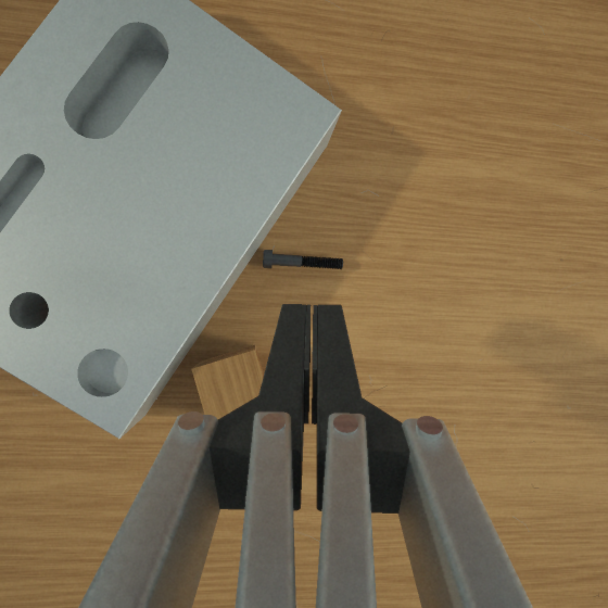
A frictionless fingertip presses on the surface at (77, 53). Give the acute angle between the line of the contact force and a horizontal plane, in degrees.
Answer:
90 degrees
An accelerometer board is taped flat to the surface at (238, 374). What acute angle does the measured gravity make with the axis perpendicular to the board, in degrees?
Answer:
0 degrees
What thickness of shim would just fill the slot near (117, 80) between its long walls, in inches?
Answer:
0.9 inches
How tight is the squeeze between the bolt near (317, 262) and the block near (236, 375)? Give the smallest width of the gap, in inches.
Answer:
1.5 inches
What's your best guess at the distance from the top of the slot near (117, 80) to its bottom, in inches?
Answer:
0.6 inches
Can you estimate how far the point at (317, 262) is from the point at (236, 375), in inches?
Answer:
2.7 inches
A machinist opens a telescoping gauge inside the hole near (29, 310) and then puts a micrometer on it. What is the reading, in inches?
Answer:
0.6 inches
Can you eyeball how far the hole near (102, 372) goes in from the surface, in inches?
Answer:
0.3 inches
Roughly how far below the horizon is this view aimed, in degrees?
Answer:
83 degrees
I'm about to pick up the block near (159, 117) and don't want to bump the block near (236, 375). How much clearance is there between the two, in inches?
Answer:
0.3 inches
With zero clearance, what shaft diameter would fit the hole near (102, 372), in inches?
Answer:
0.7 inches
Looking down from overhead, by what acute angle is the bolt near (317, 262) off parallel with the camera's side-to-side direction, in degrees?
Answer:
3 degrees
